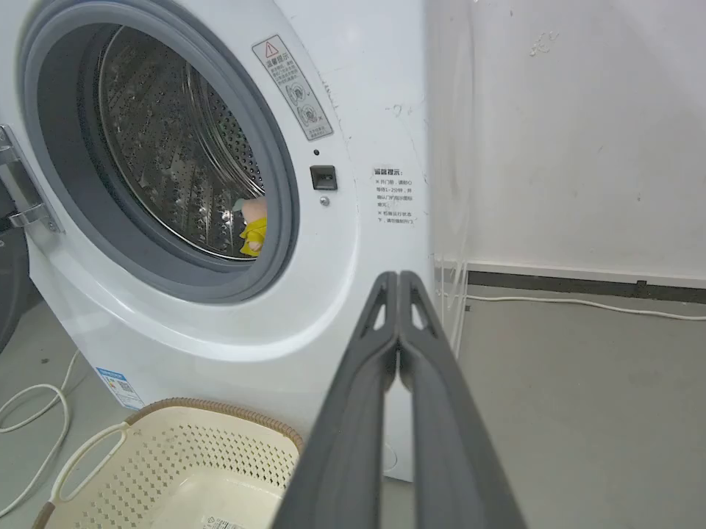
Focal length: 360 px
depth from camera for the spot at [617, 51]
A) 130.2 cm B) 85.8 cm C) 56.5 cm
C) 56.5 cm
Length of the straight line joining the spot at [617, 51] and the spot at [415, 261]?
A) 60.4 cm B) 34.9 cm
A) 60.4 cm
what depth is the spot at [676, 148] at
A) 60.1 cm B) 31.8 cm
A) 60.1 cm
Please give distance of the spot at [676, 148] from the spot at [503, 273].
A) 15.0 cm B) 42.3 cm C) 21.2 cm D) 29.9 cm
B) 42.3 cm
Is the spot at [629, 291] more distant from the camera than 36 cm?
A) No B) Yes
B) Yes
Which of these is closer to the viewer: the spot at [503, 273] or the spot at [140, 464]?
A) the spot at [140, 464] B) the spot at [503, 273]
A) the spot at [140, 464]
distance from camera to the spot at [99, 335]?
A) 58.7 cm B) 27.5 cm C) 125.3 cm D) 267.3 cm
A) 58.7 cm
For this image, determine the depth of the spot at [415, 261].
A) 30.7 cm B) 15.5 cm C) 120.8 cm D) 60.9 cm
A) 30.7 cm
